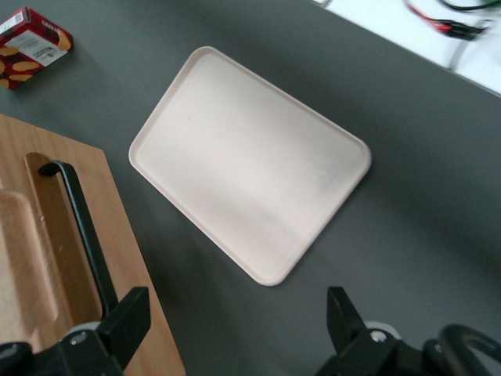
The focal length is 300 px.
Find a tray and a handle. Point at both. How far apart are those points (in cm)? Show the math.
Tray: at (250, 164), depth ≈ 51.3 cm
Handle: at (86, 229), depth ≈ 27.8 cm
Gap across the image ≈ 16.9 cm
Depth gap = 51.3 - 27.8 = 23.5 cm
Total distance = √(gap across the image² + depth gap²) = √(16.9² + 23.5²) = 28.9 cm
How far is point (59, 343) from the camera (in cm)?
9.5
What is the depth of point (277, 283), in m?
0.476
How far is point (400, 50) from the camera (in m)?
0.457
